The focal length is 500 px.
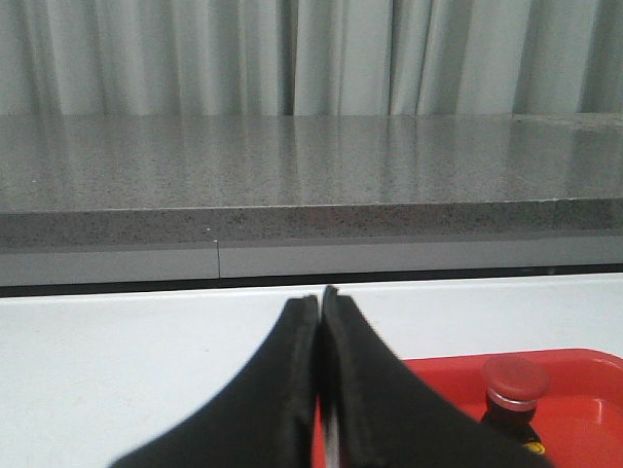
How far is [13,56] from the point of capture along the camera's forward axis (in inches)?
39.08

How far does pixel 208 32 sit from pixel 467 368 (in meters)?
0.809

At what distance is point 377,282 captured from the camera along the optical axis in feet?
1.969

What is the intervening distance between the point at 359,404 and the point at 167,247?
51.2 centimetres

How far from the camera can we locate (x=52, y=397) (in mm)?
413

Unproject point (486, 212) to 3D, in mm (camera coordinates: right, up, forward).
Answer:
(197, 24, 564)

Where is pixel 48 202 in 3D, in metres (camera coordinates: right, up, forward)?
(-0.282, 0.035, 0.550)

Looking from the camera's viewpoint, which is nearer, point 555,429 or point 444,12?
point 555,429

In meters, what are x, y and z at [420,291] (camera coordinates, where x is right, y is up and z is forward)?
(0.123, -0.065, 0.570)

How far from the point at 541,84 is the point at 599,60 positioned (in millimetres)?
123

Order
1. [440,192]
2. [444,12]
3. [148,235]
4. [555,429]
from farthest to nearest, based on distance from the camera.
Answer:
[444,12], [440,192], [148,235], [555,429]

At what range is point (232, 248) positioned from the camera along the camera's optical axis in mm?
564

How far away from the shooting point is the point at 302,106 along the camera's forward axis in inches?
40.52

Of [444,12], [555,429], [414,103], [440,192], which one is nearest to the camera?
[555,429]

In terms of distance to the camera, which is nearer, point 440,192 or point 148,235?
point 148,235

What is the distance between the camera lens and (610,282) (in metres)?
0.582

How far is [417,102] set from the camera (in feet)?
3.449

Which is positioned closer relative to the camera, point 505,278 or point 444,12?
point 505,278

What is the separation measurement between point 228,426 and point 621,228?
63.9cm

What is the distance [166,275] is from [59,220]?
123 millimetres

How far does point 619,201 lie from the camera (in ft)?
1.871

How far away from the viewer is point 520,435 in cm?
31.4

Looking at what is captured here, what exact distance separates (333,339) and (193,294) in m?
0.487
